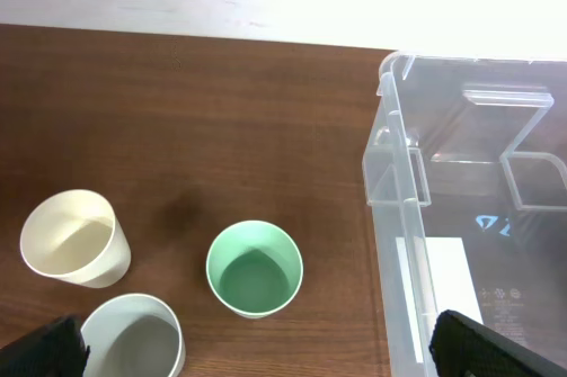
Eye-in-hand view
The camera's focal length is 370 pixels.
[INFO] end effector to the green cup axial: 228 mm
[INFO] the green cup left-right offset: 6 mm left
